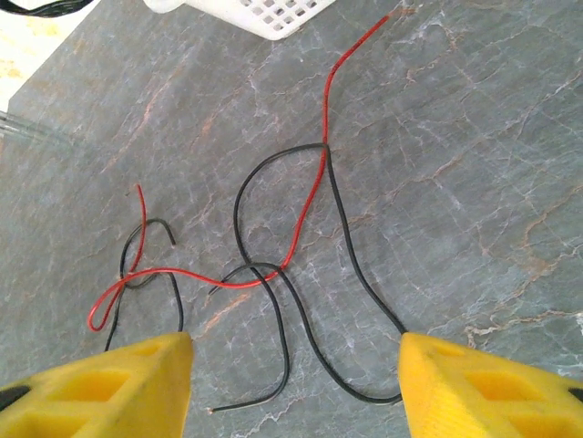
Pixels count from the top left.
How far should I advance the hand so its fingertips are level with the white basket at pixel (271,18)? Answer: 23.8 cm
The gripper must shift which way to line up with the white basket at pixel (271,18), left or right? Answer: left
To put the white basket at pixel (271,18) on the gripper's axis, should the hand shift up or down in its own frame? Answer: up
